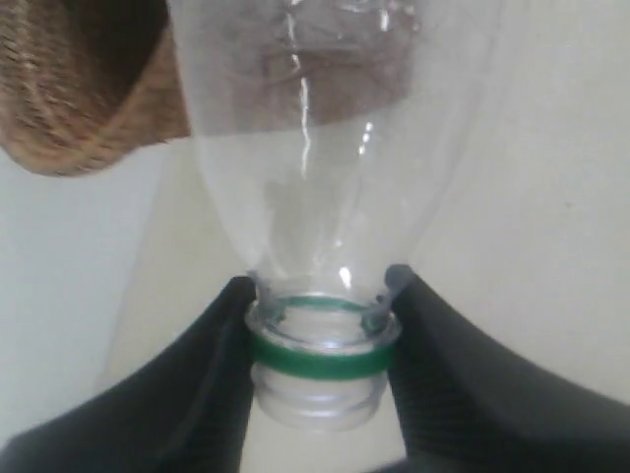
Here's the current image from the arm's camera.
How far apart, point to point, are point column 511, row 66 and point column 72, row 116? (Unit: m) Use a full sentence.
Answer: Measured point to point, point column 511, row 66 and point column 72, row 116 are 0.297 metres apart.
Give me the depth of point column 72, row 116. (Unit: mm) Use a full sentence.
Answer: In this image, the depth of point column 72, row 116 is roughly 306 millimetres.
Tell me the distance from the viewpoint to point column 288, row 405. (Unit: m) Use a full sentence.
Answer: The z-distance from the camera to point column 288, row 405 is 0.106 metres.
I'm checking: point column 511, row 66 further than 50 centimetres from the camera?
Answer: No.
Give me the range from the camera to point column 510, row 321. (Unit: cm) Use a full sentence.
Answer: Along the camera's viewing axis, point column 510, row 321 is 35.1 centimetres out.
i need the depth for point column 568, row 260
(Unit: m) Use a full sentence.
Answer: From the lens, point column 568, row 260 is about 0.329 metres away.
